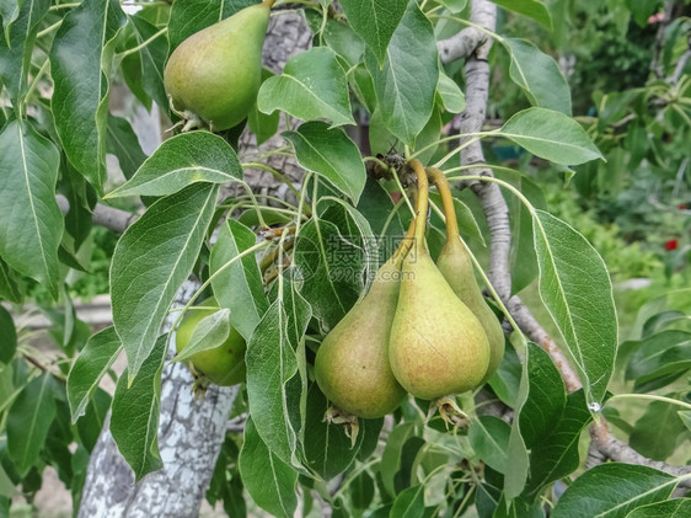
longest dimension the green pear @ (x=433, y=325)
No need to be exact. 97 mm
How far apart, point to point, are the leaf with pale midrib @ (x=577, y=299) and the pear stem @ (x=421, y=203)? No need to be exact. 80 mm
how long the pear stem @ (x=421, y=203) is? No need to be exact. 39 mm
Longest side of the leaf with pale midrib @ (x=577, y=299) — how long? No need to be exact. 84 mm
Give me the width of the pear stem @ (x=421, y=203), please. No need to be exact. 5 mm
